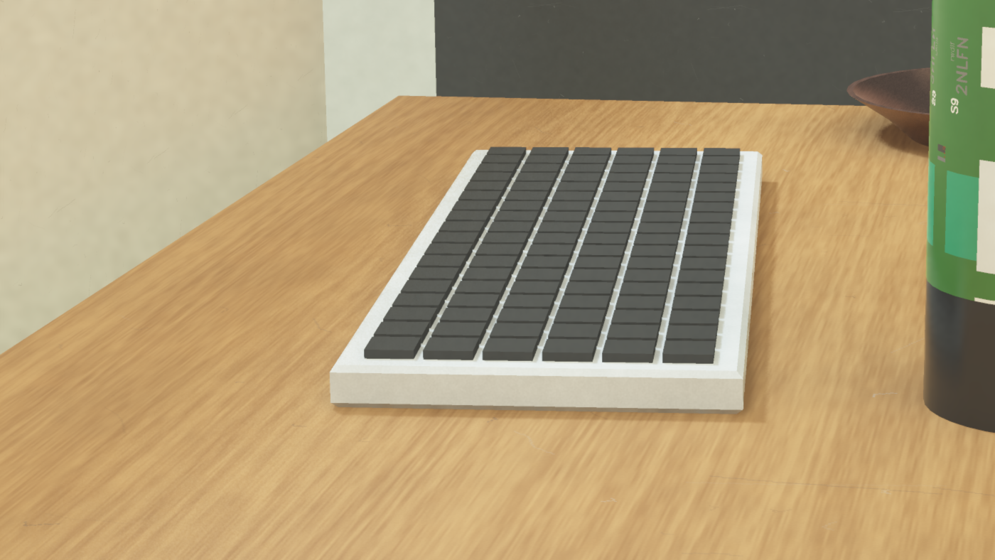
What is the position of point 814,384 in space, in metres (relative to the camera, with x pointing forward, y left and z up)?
(0.827, -0.103, -0.034)

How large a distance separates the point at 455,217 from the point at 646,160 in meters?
0.14

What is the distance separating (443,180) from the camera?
1153 mm

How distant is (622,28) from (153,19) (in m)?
0.40

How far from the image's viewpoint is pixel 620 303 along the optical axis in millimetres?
864

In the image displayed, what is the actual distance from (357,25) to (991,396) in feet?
11.55

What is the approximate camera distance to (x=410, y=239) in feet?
3.41

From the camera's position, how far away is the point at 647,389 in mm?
796

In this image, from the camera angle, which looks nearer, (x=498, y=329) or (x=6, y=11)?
(x=498, y=329)

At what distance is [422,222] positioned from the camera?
1.07 metres

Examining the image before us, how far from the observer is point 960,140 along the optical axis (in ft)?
2.50

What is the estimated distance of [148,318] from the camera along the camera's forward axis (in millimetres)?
924

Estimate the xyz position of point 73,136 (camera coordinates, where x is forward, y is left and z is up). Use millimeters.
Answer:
(1051, 175, 59)

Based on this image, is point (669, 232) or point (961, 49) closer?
point (961, 49)

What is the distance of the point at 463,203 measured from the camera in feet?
3.36

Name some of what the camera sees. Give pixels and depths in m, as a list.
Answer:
- keyboard (571, 288): 0.886 m

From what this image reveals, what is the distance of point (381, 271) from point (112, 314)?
112 millimetres
